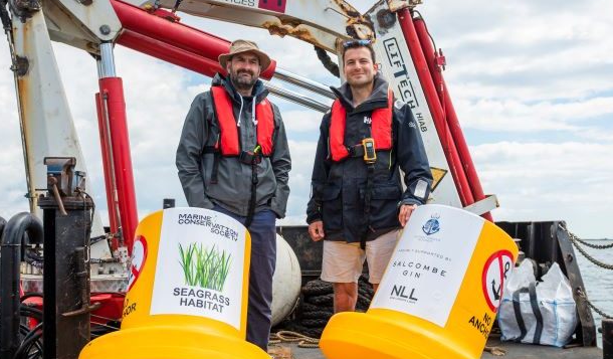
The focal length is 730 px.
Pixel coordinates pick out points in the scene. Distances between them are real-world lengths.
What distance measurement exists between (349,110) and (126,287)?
1914 millimetres

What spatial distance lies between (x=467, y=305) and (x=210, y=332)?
1146 millimetres

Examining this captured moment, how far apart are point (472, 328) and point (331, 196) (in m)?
1.09

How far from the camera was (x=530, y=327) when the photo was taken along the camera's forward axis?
6119mm

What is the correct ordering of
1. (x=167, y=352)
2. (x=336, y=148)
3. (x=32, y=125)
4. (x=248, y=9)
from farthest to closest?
(x=248, y=9) → (x=32, y=125) → (x=336, y=148) → (x=167, y=352)

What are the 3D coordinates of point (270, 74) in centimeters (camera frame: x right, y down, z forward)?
(-32, -95, 659)

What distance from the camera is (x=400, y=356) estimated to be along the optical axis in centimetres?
299

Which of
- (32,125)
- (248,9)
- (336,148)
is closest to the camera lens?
(336,148)

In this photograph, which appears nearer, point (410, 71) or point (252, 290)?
point (252, 290)

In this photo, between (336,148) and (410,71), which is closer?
(336,148)

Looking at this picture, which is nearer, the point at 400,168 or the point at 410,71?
the point at 400,168

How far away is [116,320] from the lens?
13.5 ft

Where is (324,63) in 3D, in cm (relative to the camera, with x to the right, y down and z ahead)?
(17, -112, 705)

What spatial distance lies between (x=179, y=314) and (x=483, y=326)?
1.36 m

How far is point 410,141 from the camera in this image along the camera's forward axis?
3.89 m

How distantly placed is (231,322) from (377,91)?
157 centimetres

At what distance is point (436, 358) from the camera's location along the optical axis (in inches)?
119

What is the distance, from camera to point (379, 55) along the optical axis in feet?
22.7

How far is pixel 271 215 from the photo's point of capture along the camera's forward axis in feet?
12.4

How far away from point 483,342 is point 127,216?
3.18 meters

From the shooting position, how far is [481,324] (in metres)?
3.26

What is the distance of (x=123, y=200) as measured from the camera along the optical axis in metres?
5.58

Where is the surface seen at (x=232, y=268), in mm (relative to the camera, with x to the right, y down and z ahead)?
(-316, 383, 3118)
